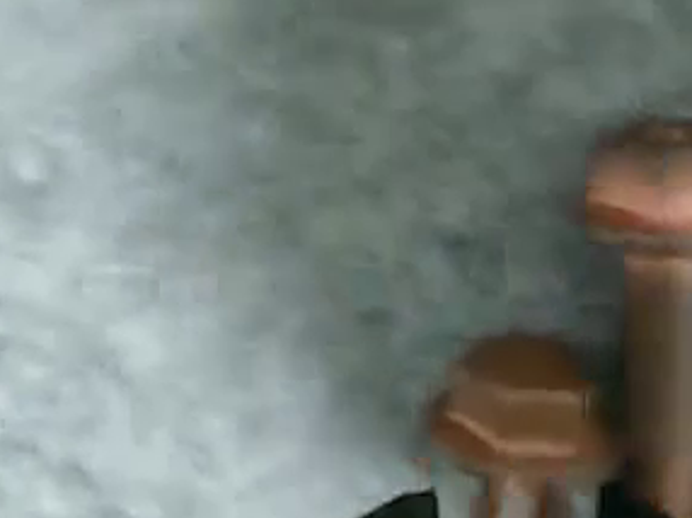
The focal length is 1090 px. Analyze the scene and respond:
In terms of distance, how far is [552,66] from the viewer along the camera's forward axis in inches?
4.50

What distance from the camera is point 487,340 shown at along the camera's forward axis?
0.123 m

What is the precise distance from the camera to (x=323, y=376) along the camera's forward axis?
0.127 m

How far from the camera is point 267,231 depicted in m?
0.123

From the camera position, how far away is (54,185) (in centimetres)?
12.5

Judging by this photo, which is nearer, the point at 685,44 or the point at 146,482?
the point at 685,44

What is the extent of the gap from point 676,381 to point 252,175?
0.165 feet

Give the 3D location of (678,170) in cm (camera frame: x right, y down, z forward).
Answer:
(3.1, -0.8, 10.1)

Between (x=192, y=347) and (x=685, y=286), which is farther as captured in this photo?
(x=192, y=347)

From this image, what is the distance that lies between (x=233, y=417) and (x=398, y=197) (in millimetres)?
33

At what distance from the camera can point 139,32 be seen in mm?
120

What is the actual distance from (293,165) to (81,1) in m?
0.027

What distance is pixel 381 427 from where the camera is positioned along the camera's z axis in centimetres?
12.8

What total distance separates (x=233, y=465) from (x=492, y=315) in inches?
1.42

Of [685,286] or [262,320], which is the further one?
[262,320]

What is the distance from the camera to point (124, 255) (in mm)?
126

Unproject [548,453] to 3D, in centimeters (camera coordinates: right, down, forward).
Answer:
(2.0, 1.9, 10.7)

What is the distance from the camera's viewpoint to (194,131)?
121mm

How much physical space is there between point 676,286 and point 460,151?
2.8 cm

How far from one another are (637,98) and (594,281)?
21mm

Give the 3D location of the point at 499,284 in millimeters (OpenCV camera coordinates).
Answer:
(17, 3, 121)
